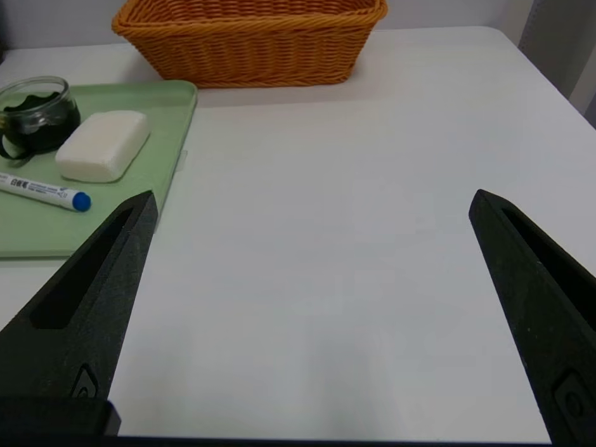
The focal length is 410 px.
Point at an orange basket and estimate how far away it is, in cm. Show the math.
Pixel: (220, 38)
Edge pixels: (126, 38), (366, 38)
Span in pixels = 366 - 126 = 240 px
Real span ~ 25.5 cm
Depth = focal length * real span / span in pixels = 410 * 25.5 / 240 = 43.6 cm
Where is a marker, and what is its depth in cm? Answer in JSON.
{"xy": [58, 195], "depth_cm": 34.5}
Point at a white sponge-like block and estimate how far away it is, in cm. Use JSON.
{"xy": [99, 149], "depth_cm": 36.7}
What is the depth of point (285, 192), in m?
0.355
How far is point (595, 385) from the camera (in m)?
0.068
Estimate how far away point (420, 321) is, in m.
0.259
